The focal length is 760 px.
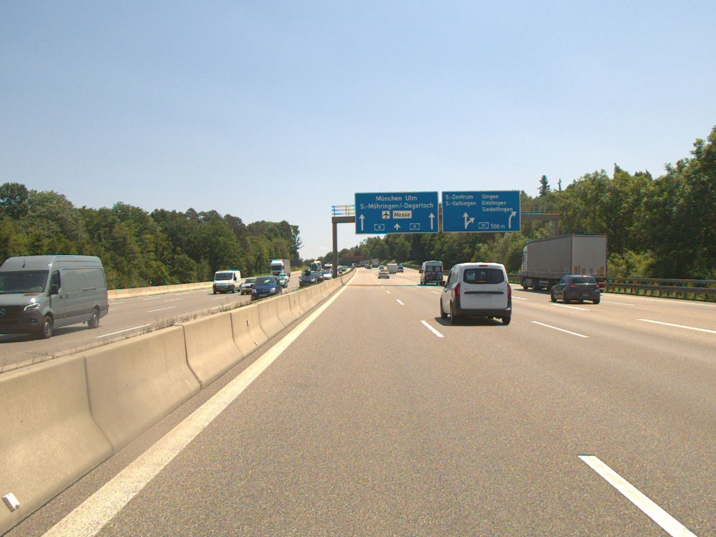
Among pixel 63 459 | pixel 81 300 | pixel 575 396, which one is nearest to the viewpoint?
pixel 63 459

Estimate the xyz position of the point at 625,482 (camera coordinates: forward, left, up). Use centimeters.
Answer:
(545, -194, -148)

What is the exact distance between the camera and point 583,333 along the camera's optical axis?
61.2 feet

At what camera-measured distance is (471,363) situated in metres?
12.9

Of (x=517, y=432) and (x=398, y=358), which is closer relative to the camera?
(x=517, y=432)

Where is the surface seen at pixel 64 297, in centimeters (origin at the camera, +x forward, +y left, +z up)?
(2567, 979, -92)

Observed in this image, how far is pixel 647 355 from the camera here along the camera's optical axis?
13.8m

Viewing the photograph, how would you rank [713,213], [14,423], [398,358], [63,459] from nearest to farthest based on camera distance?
[14,423] → [63,459] → [398,358] → [713,213]

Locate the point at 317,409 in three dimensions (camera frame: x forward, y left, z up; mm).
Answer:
(8368, 441, -1481)

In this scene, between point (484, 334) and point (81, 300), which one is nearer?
point (484, 334)

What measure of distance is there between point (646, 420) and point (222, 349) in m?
6.73

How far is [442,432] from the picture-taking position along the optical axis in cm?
722

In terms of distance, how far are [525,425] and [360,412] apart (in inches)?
70.6

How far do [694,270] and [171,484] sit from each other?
178 feet

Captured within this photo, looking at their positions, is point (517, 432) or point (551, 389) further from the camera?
point (551, 389)

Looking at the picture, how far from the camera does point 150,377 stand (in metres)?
8.12

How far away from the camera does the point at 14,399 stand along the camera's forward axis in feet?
16.5

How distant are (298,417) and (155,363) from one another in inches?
67.3

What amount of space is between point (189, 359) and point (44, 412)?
14.5 ft

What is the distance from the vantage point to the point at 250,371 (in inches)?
457

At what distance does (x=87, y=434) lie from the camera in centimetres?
605

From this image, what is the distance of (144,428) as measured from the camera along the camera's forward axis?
7.22 meters

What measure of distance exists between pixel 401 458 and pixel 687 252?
56.8 m
